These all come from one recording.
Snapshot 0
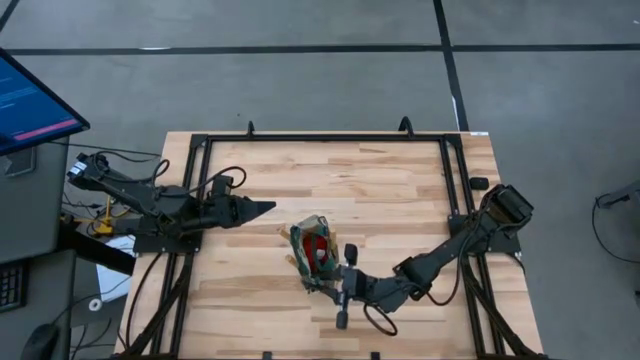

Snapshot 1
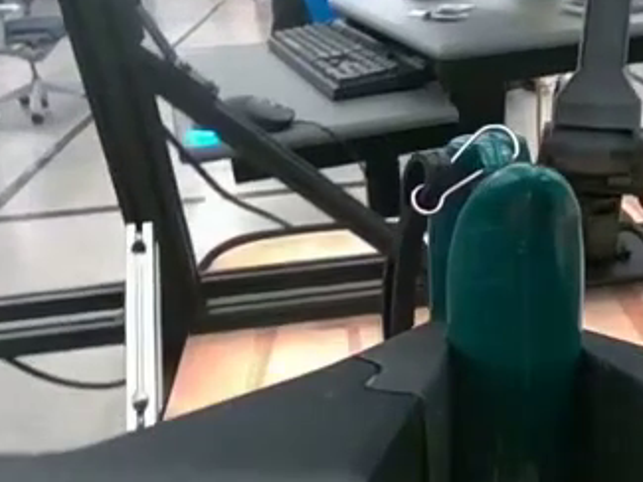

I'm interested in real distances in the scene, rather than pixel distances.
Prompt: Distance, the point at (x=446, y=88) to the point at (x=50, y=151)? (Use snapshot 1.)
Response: 317.1 cm.

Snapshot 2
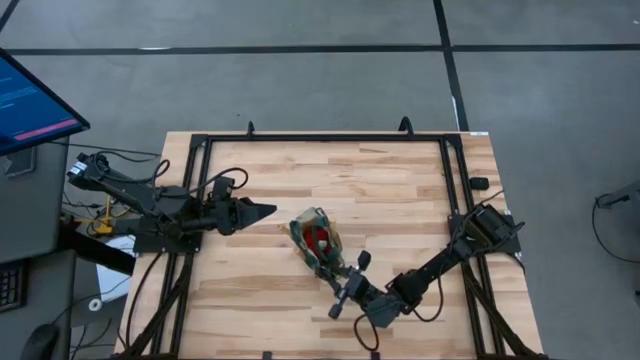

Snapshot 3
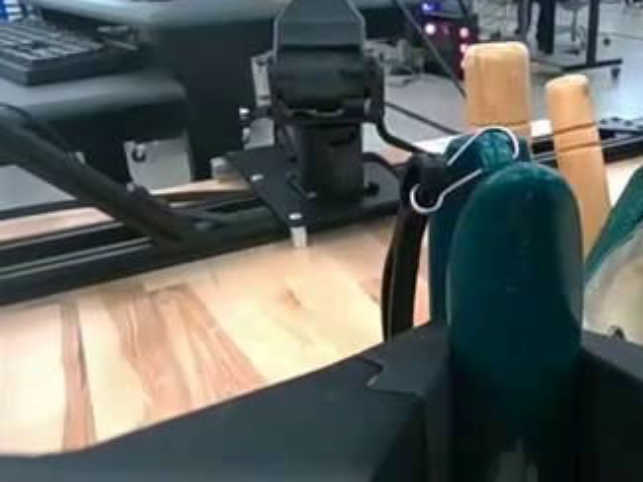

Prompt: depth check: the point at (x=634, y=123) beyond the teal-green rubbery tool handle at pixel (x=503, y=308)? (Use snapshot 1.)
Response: Yes.

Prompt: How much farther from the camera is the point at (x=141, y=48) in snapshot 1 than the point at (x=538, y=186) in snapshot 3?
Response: 38.7 cm.

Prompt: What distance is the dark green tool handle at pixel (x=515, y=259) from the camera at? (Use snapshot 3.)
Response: 7.7 cm.

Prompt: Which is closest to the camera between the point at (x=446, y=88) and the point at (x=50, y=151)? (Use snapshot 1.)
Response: The point at (x=446, y=88).

